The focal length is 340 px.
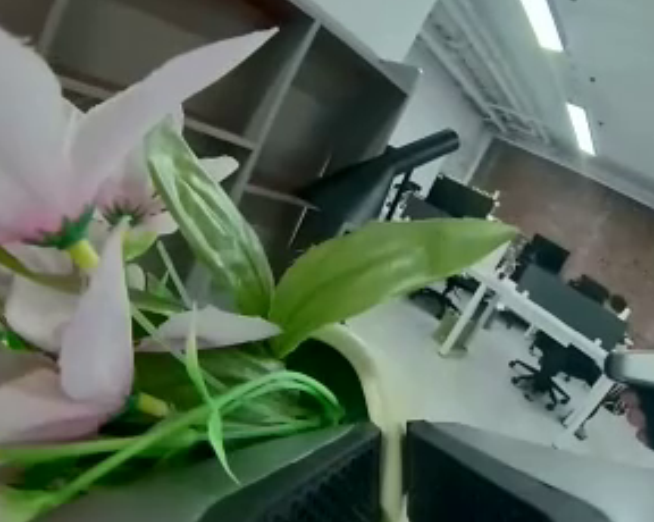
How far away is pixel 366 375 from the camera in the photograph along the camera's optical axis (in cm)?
11.2

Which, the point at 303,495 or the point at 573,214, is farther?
the point at 573,214

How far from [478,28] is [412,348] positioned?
3.060 m

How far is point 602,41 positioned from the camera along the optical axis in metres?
1.879

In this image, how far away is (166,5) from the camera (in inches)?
17.15

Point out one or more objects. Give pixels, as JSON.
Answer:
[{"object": "flowers", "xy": [3, 237]}]

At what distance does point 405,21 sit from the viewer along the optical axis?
686 mm

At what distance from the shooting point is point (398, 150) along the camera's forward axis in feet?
1.809

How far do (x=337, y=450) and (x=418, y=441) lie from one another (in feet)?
0.082

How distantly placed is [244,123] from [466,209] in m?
2.516

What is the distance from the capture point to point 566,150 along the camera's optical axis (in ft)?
13.303

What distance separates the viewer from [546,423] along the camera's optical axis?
2.200 meters

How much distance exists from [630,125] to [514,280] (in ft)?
7.489

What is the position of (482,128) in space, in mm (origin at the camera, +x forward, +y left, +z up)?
(4924, -2461, 2169)

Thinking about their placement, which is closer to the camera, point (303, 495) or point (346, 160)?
point (303, 495)

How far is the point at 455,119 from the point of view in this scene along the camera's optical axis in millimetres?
4636

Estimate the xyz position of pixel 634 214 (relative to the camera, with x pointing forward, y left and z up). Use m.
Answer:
(3.434, -4.051, 0.616)

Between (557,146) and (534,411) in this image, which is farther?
(557,146)
